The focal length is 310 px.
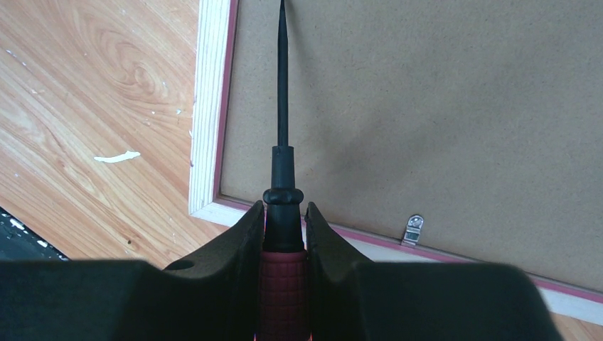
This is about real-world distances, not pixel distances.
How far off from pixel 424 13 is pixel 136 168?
184 mm

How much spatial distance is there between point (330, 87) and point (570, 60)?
0.339 ft

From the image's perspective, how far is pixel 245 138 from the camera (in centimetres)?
16.6

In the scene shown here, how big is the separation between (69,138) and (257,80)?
13.4 centimetres

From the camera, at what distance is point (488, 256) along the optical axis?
6.81 inches

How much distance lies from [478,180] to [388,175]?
0.150 feet

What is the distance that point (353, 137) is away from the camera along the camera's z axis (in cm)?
16.0

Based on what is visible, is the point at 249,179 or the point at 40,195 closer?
the point at 249,179

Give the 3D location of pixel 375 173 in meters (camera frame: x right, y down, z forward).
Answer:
(0.042, 0.003, 0.166)

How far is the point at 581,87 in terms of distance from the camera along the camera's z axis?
133 mm

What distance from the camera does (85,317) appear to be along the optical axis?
1.21 inches

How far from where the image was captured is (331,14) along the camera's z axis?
139 millimetres

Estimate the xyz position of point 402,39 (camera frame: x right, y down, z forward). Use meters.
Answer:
(0.047, -0.059, 0.138)

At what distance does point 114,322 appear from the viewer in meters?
0.034

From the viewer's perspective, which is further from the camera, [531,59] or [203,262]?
[531,59]

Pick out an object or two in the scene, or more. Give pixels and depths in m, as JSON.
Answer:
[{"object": "red-handled screwdriver", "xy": [282, 106], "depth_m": 0.129}]

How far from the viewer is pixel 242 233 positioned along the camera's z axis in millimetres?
103

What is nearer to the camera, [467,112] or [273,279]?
[273,279]
